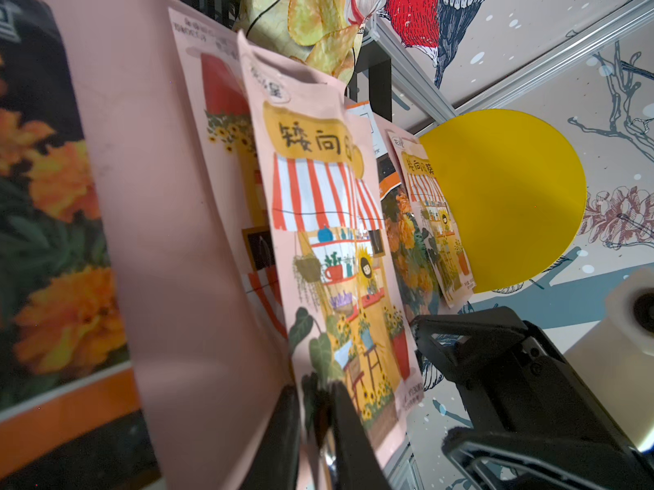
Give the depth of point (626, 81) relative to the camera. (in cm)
53.8 centimeters
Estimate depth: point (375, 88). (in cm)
39.5 centimeters
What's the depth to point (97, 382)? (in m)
0.064 meters
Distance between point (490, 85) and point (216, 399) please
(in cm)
80.2 centimeters
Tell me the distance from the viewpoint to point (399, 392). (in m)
0.150 meters
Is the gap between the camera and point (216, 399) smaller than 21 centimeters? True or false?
true
